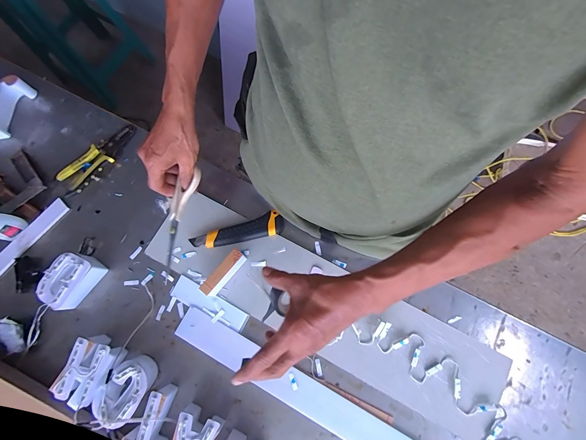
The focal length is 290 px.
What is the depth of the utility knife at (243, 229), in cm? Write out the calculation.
Edge pixels: (195, 246), (282, 217)
Physical size parallel to the image plane ≈ 16.0 cm
Size in the image = √((282 − 195)² + (246 − 217)²) = 92 px
Distance = focal length × physical size / size in the image = 290 × 16.0 / 92 = 50.4 cm
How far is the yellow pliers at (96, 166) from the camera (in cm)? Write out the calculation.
Edge pixels: (61, 189), (136, 128)
Physical size parallel to the image plane ≈ 18.5 cm
Size in the image = √((136 − 61)² + (189 − 128)²) = 97 px
Distance = focal length × physical size / size in the image = 290 × 18.5 / 97 = 55.3 cm
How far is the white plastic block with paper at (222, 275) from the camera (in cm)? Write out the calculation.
Edge pixels: (241, 252), (205, 294)
Physical size parallel to the image plane ≈ 9.1 cm
Size in the image = √((241 − 205)² + (294 − 252)²) = 55 px
Distance = focal length × physical size / size in the image = 290 × 9.1 / 55 = 48.0 cm
